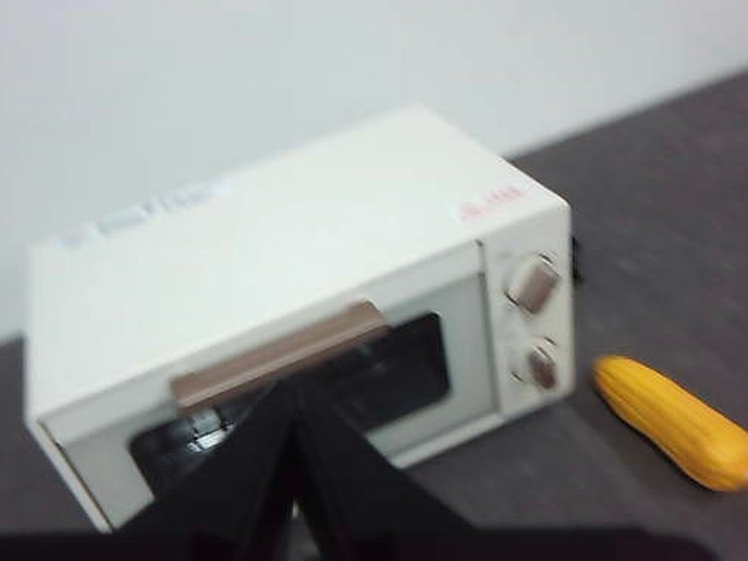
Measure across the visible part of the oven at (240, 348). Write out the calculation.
Real span ~ 35.6 cm
Edge pixels: (29, 427), (571, 225)
Span in pixels = sqrt((571 - 29)**2 + (427 - 225)**2) = 578 px
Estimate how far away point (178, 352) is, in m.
0.405
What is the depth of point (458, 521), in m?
0.082
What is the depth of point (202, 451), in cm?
45.0
